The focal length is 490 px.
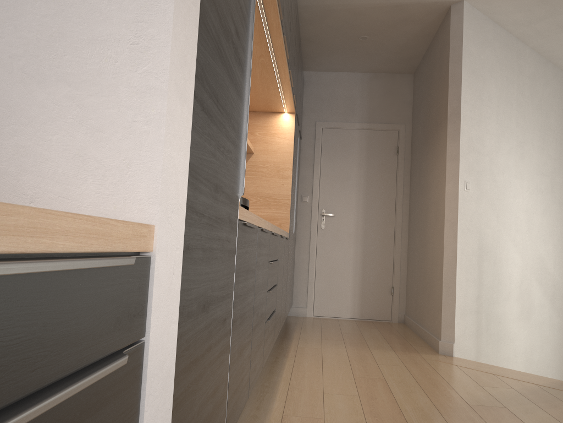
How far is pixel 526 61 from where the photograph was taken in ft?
14.7

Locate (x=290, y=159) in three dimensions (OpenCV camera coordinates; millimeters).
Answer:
(77, -441, 4140)

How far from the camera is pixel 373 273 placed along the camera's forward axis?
17.1 feet

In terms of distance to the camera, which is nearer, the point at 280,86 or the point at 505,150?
the point at 280,86

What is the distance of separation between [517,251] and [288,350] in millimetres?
2253

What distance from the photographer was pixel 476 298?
3.79 metres

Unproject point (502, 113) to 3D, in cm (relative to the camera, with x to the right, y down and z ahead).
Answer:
(188, -83, 414)

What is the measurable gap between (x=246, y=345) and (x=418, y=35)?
11.8ft

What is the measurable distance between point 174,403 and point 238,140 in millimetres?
791

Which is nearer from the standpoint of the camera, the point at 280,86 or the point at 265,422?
the point at 265,422

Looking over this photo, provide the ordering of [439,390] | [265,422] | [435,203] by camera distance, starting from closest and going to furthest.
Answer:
[265,422], [439,390], [435,203]

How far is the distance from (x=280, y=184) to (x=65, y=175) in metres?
3.38

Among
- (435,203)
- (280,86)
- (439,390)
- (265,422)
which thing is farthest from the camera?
(435,203)

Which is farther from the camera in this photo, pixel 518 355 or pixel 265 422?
pixel 518 355

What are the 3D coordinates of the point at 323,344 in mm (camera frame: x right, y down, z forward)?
(324, 1024, 3760)

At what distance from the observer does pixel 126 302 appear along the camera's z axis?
66 cm

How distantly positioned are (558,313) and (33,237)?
5.41 m

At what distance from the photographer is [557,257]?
4854 mm

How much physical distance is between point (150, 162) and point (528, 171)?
445 centimetres

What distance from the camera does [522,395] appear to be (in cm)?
263

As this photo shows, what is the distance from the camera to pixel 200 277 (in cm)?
105

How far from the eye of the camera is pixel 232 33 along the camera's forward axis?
4.19ft

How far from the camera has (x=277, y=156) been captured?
4.15 m
